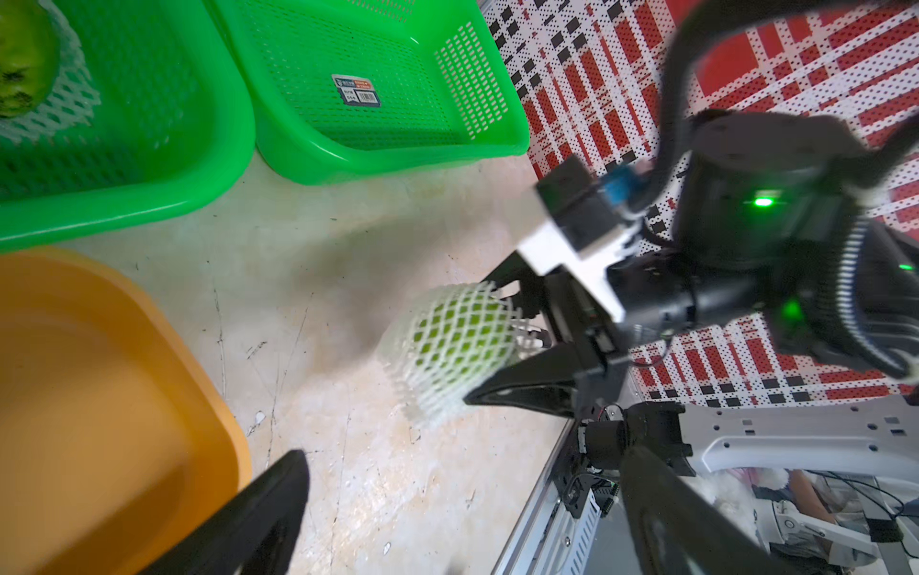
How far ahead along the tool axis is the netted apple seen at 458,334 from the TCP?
About 10.9 cm.
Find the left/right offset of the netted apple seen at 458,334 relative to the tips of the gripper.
Left 0.4 cm.
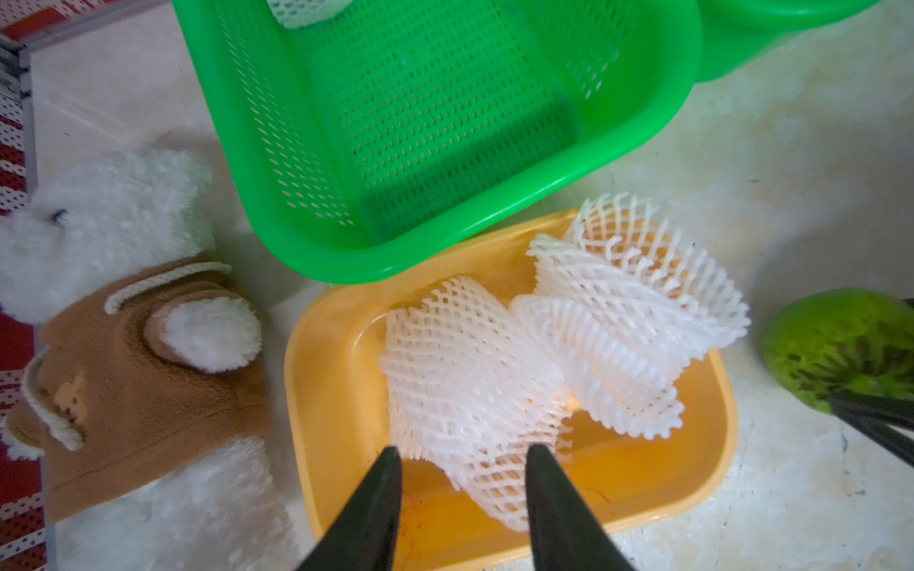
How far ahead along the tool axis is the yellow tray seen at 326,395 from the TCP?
About 10.2 cm.
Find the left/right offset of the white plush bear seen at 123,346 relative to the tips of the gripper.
Left 18.8 cm.
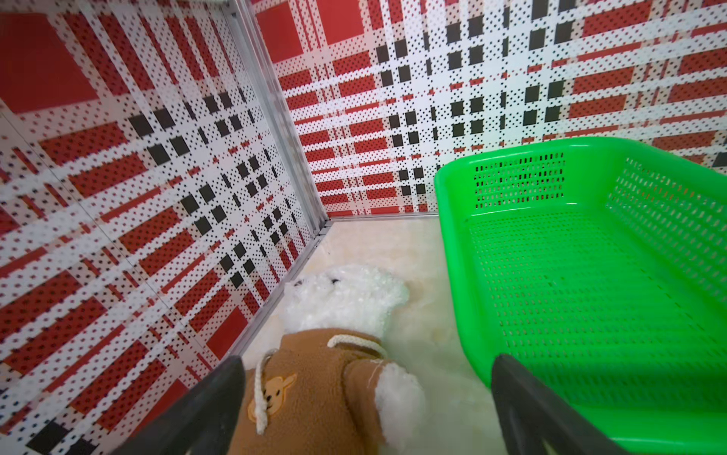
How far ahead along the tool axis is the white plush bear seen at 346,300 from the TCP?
About 13.1 cm.
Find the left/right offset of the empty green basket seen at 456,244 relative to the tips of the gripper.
Right 9.1 cm.
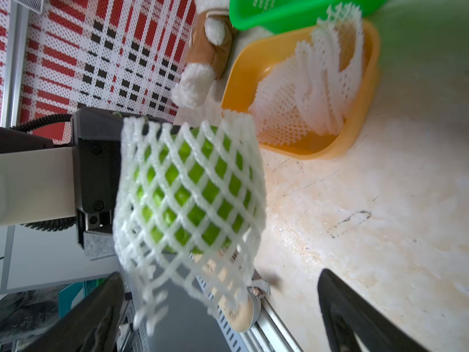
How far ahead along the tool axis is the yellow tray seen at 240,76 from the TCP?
About 37.4 cm.
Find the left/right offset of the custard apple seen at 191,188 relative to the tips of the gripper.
Left 1.0 cm.
